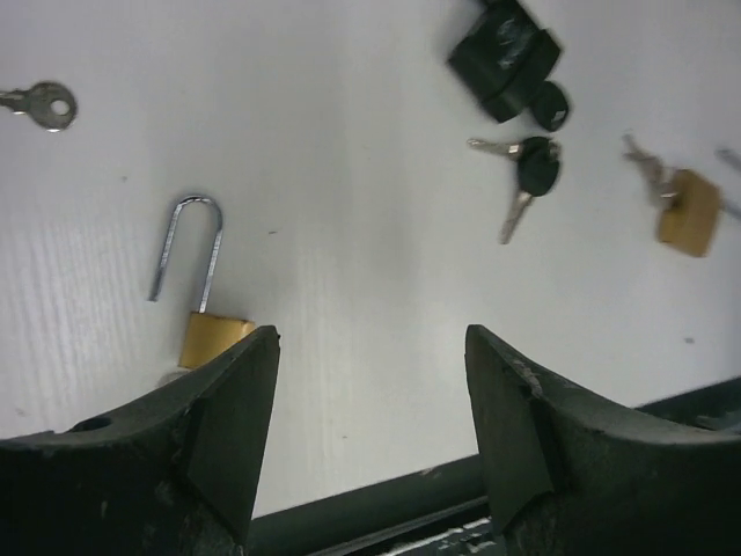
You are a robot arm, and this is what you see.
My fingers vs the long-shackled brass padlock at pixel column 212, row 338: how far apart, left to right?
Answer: 7.3 cm left
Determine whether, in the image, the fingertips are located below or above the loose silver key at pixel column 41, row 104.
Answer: below
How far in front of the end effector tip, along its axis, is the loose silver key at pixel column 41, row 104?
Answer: 9.1 cm
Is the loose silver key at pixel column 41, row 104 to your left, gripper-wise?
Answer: yes
